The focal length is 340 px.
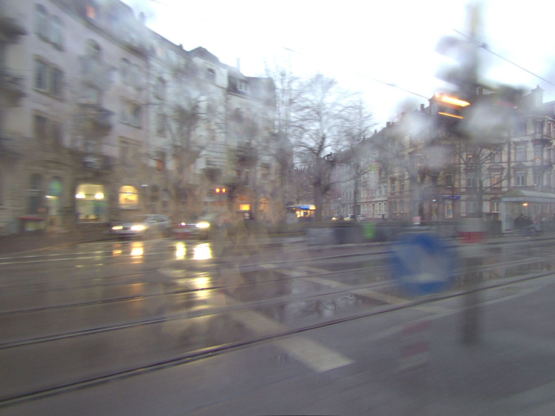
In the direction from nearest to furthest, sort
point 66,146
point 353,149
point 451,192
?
point 451,192 → point 66,146 → point 353,149

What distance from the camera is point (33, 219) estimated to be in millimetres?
21015

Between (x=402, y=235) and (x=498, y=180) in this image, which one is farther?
(x=498, y=180)

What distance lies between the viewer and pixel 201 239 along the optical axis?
9.93 meters

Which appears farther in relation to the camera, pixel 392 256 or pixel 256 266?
pixel 256 266

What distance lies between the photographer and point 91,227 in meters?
27.0

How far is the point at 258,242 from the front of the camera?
70.2 ft

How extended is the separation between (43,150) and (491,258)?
26.7m

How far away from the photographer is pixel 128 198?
31.1 meters

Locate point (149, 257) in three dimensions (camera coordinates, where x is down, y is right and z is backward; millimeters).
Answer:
(1328, -3525, -9737)

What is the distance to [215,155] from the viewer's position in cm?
996

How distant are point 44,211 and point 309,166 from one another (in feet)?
58.8

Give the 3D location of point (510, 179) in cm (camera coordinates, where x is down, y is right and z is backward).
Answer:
(-412, 3475, -4854)

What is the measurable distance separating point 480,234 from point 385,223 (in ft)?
2.74

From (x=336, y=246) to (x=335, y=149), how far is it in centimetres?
2670

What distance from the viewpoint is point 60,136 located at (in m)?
24.7

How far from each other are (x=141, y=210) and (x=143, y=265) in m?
24.3

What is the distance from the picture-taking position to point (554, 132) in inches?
1981

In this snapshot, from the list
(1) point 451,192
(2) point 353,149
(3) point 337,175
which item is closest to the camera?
(1) point 451,192

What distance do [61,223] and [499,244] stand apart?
27.4 meters

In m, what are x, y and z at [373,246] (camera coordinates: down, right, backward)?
(0.37, 0.96, -3.36)

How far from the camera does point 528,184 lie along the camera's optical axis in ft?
155

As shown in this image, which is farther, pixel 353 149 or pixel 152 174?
pixel 152 174
